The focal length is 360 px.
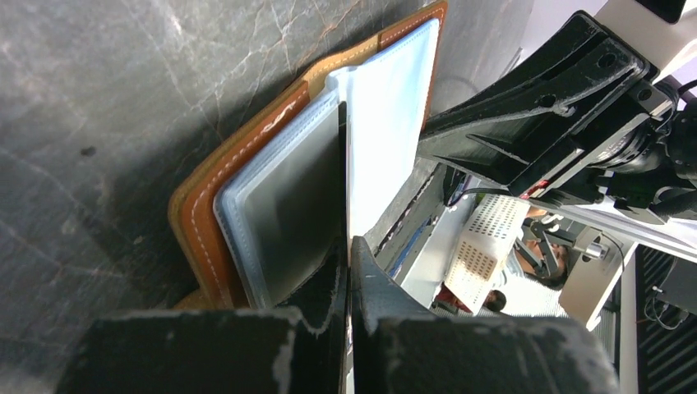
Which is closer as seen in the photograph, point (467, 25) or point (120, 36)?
point (120, 36)

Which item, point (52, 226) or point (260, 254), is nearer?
point (52, 226)

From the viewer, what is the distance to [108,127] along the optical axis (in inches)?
2.62

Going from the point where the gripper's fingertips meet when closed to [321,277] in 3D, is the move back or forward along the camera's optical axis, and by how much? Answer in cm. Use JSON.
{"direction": "back", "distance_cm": 5.2}

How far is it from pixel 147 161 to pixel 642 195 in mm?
348

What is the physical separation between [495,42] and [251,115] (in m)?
0.37

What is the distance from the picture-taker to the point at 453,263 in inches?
33.35

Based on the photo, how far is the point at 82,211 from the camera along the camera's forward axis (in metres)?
0.07

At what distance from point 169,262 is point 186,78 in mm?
47

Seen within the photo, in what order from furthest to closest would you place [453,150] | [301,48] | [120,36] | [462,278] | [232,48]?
1. [462,278]
2. [453,150]
3. [301,48]
4. [232,48]
5. [120,36]

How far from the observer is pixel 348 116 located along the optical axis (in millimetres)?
122

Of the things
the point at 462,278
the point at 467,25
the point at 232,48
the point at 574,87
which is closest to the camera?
the point at 232,48

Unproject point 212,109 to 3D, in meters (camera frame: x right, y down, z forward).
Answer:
(-0.035, -0.022, 0.086)

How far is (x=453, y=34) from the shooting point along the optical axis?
9.44 inches

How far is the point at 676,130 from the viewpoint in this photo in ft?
0.74

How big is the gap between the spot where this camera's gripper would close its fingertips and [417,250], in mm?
262

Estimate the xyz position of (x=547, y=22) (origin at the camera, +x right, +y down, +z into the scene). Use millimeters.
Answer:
(329, -299, 599)

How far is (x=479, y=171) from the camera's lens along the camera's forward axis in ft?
0.78

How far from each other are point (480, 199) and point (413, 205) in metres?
0.62

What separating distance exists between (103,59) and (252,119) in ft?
0.13

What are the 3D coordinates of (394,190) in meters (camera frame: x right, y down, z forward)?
(0.023, -0.004, 0.197)

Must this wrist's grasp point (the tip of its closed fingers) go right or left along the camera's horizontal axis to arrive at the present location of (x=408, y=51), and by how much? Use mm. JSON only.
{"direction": "right", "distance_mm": 24}

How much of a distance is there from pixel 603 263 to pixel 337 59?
1117 mm

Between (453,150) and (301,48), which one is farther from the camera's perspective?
(453,150)

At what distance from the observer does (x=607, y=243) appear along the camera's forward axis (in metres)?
0.94

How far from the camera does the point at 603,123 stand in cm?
20.7

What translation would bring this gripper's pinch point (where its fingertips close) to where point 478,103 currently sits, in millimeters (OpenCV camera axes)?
(77, -76, 63)
